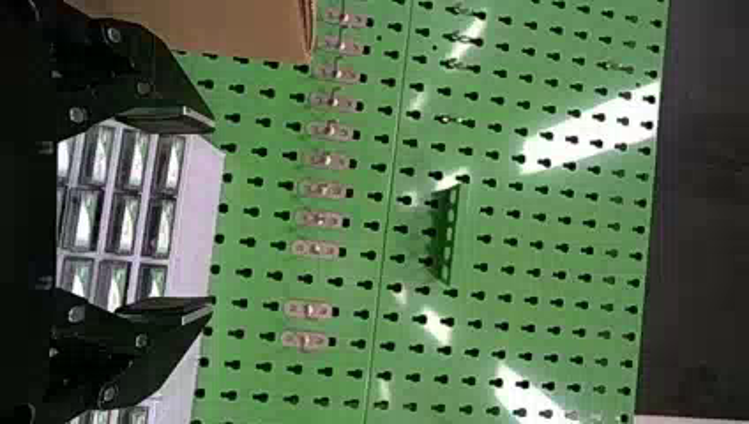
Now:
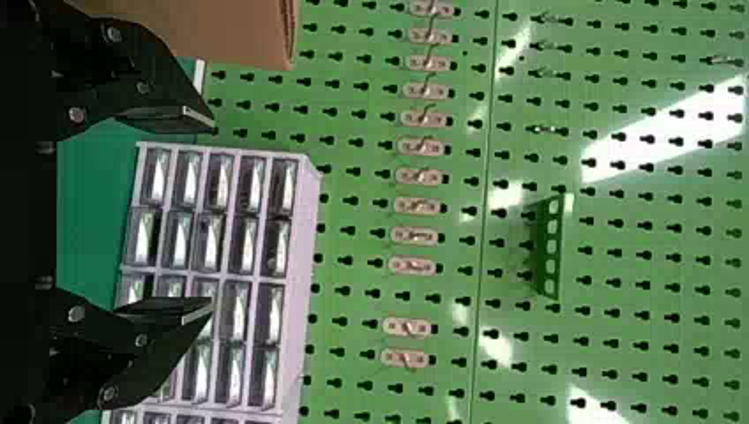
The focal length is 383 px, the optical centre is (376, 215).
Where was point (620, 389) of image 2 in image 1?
[507, 368]
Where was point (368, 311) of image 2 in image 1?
[269, 294]
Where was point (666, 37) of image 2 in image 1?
[569, 40]
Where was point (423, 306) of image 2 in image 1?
[324, 289]
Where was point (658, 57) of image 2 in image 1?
[560, 58]
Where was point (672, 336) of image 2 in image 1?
[555, 319]
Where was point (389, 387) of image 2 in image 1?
[288, 368]
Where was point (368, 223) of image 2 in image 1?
[272, 205]
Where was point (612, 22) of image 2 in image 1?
[521, 20]
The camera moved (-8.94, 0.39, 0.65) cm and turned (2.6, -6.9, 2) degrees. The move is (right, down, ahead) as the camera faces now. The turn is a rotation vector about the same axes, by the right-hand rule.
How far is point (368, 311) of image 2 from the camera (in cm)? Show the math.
Match in image 1: (269, 294)
Lens distortion: small
Corrected for the turn = (269, 294) rotated by (-2.6, 6.9, -2) degrees = (320, 313)
Parallax in x = 320 - 368 = -48 px
Pixels from centre = 320 - 376 = -56 px
Depth = (focal length * move right - pixels from centre * move ahead) / parallax = (383 * (-8.94) - (-56) * 0.65) / (-48) = (-3424.02 - (-36.4)) / (-48) = -3387.62 / (-48) = 70.6 cm
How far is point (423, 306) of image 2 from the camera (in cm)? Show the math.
Match in image 1: (324, 289)
Lens distortion: small
Corrected for the turn = (324, 289) rotated by (-2.6, 6.9, -2) degrees = (373, 307)
Parallax in x = 373 - 423 = -50 px
Pixels from centre = 373 - 376 = -3 px
Depth = (focal length * move right - pixels from centre * move ahead) / parallax = (383 * (-8.94) - (-3) * 0.65) / (-50) = (-3424.02 - (-1.95)) / (-50) = -3422.07 / (-50) = 68.4 cm
